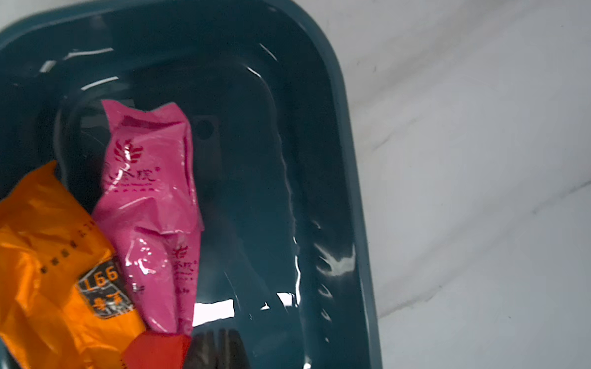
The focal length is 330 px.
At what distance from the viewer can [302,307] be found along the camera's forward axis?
22.3 centimetres

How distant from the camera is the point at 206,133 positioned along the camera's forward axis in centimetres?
19.2

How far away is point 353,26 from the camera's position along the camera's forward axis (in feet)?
0.677

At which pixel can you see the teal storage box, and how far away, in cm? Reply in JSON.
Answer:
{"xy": [267, 69], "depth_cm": 19.2}

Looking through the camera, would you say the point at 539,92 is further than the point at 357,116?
Yes

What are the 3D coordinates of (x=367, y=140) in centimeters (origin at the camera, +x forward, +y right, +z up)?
(21.8, 4.1, 2.6)

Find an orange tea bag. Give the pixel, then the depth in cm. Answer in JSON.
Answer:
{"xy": [40, 275], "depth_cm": 11.0}

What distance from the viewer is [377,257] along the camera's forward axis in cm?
23.2

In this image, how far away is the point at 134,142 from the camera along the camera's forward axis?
13.1 centimetres

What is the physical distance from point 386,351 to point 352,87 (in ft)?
0.523

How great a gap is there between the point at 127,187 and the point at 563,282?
278 mm

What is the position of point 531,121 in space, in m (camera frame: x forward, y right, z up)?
(0.243, 0.140, 0.038)

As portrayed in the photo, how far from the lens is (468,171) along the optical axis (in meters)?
0.238

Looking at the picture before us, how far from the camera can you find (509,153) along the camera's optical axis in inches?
9.57

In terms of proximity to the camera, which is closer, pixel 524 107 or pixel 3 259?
pixel 3 259

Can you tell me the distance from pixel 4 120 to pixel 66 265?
0.072 metres

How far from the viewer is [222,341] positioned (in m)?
0.087

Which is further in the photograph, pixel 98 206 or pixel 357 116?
pixel 357 116

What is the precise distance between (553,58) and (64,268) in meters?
0.291
